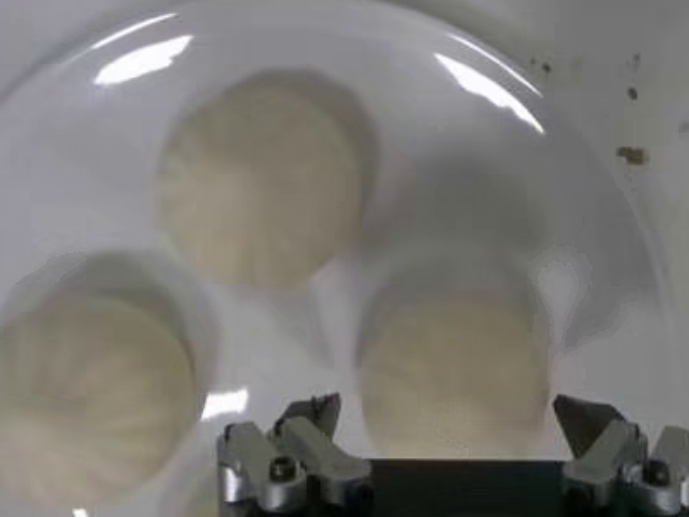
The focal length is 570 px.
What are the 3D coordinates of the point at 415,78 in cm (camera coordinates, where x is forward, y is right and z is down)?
(24.1, 3.1, -7.7)

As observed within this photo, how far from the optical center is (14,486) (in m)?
0.210

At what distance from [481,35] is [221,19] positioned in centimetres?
11.5

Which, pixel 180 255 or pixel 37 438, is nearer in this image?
pixel 37 438

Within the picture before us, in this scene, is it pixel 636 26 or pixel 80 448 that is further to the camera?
pixel 636 26

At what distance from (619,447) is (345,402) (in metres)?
0.127

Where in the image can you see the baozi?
(455, 367)

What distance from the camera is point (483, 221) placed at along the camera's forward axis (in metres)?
0.252

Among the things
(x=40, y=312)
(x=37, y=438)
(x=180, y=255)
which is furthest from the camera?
(x=180, y=255)

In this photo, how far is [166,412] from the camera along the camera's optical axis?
0.731 feet

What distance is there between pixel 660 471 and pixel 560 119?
0.152 meters

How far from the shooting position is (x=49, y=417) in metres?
0.203

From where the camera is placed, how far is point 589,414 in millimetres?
188

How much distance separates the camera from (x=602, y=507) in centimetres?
13.6

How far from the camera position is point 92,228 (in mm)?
249

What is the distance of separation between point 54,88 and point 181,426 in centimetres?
13.9

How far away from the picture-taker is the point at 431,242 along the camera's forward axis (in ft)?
0.830

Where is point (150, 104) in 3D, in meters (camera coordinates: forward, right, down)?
(0.242, -0.077, -0.062)

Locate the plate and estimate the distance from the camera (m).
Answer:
[600, 178], 0.237 m
